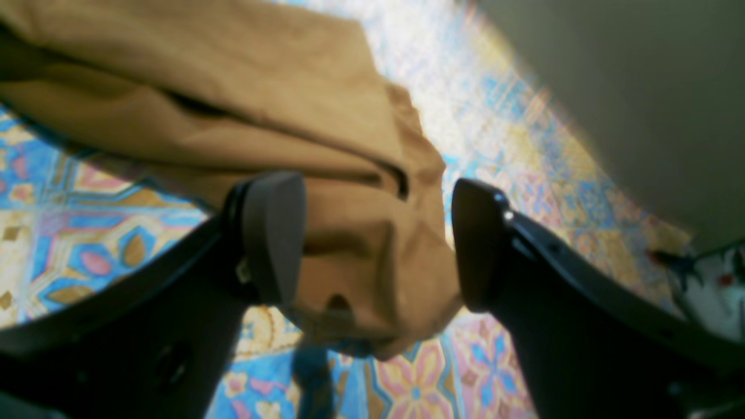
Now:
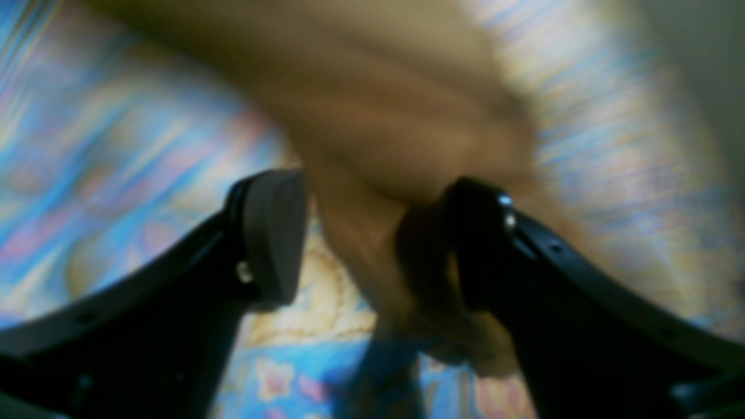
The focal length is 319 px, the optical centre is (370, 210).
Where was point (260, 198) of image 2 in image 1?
on the gripper
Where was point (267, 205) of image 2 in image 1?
on the gripper
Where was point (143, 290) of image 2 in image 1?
on the gripper
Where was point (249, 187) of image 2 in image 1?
on the gripper
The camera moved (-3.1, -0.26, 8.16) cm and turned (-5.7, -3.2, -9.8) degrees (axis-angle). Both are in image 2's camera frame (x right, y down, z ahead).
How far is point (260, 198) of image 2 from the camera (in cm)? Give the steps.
Match in image 1: it moves with the camera, so can't triangulate
Depth by eye ≈ 8.1 cm
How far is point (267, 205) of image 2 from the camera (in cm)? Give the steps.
Match in image 1: it moves with the camera, so can't triangulate
Depth by eye ≈ 8.1 cm
